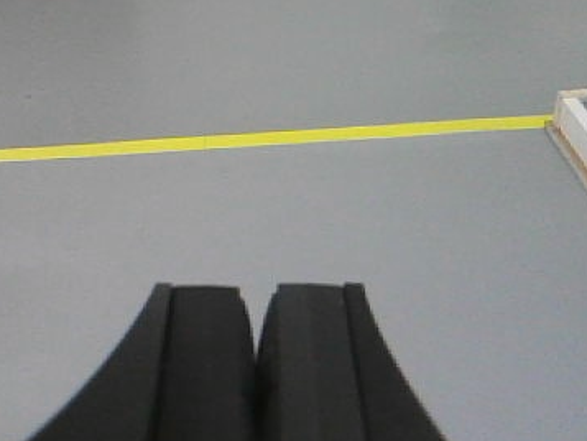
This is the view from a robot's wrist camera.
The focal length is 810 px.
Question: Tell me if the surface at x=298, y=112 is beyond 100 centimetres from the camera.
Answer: Yes

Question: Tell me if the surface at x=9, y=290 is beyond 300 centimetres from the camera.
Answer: No

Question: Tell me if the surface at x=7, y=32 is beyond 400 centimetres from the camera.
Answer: No

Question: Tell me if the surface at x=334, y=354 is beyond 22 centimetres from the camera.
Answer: No

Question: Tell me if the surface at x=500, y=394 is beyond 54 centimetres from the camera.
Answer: Yes

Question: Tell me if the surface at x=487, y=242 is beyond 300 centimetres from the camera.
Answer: No

